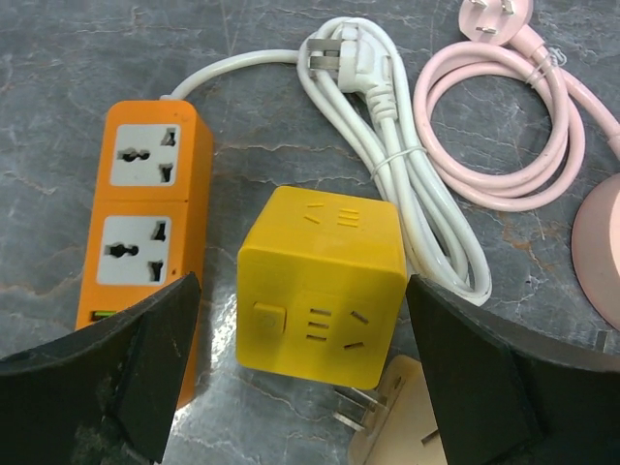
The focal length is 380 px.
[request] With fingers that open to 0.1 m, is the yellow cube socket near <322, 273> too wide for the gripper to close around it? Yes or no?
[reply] no
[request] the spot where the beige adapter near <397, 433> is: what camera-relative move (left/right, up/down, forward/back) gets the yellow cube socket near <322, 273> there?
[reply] right by 0.028 m, down by 0.060 m, forward by 0.009 m
